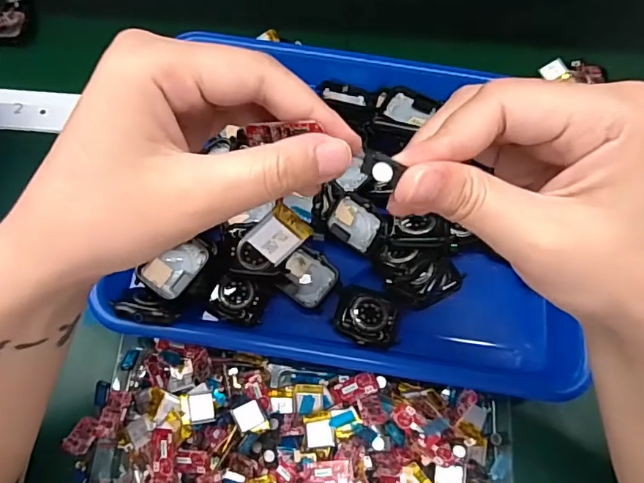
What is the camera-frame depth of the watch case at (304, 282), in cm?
34.4
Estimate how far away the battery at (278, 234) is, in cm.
19.0
